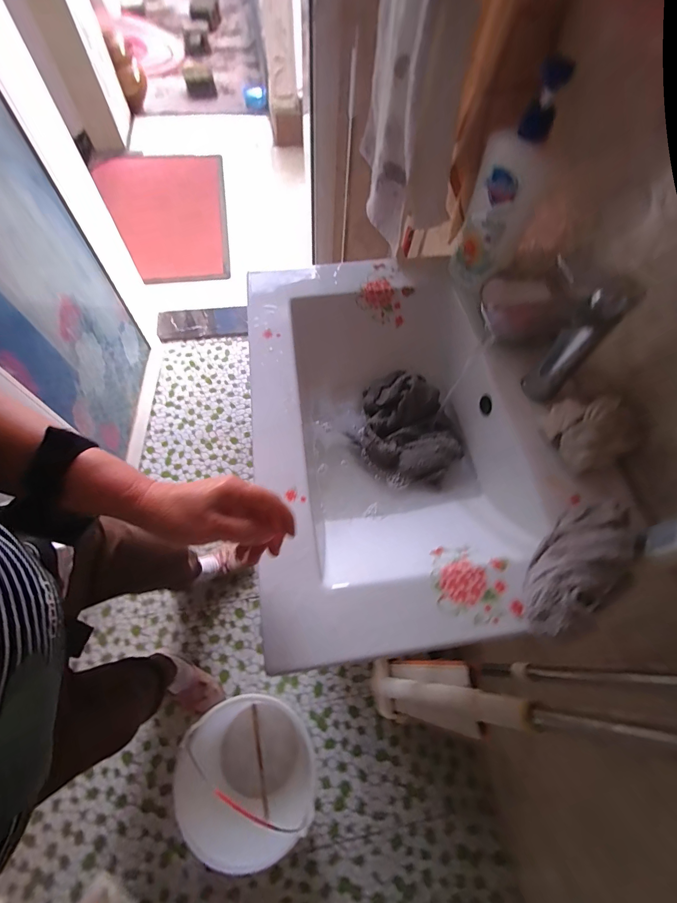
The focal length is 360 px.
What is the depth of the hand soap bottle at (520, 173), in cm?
49.3
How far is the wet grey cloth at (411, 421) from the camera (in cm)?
58.1
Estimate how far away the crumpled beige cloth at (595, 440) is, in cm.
44.0
